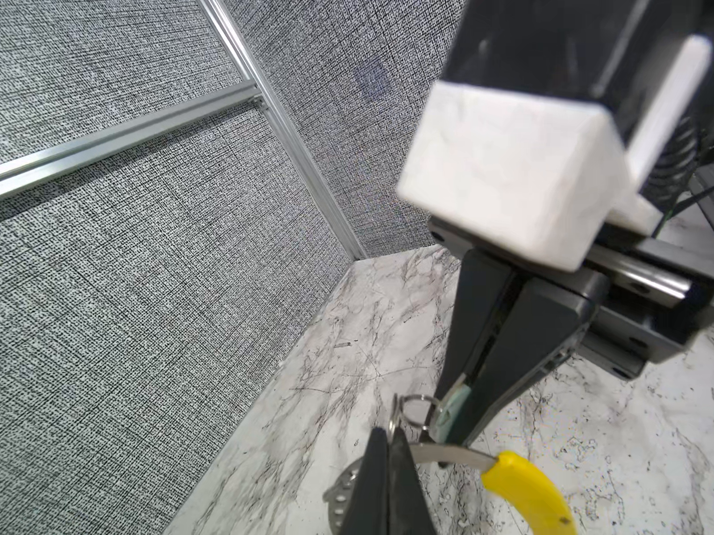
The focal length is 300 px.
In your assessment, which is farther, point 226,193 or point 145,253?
point 226,193

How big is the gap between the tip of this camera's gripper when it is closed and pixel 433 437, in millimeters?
36

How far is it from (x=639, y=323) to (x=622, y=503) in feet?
0.775

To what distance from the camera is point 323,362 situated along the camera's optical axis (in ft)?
1.910

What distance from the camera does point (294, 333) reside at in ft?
2.410

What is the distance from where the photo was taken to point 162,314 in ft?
1.839

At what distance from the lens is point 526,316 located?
4.02 inches

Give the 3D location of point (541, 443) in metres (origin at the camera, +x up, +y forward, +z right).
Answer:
(-0.169, 0.285, 0.188)

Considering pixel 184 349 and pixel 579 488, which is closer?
pixel 579 488

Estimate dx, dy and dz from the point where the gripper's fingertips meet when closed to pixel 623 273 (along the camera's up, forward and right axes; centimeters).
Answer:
(5.1, 0.1, 8.2)

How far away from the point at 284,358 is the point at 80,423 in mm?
331

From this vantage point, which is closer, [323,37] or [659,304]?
[659,304]

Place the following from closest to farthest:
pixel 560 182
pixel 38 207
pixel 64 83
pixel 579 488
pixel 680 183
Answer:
pixel 560 182 → pixel 680 183 → pixel 579 488 → pixel 38 207 → pixel 64 83

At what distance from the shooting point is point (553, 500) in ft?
0.350

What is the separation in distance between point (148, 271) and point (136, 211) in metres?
0.098

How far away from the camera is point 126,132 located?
540 mm

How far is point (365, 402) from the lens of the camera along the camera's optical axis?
45.2 centimetres

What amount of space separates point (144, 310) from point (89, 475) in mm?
228

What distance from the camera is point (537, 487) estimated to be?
10.5 cm

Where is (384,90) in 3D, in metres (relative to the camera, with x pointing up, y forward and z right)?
(0.344, 0.630, 0.061)

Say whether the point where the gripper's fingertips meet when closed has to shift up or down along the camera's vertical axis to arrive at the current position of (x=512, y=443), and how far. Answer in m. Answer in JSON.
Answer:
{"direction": "down", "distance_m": 0.122}

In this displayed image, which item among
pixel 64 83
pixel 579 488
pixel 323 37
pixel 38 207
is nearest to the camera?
pixel 579 488

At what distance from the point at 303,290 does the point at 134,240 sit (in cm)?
35.5

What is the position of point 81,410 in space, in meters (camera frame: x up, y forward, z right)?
(-0.195, 0.470, -0.398)

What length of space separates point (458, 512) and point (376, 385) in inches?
7.97

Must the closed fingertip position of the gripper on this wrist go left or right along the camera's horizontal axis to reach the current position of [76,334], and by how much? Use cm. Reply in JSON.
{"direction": "left", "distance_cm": 41.8}

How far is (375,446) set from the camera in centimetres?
8.1
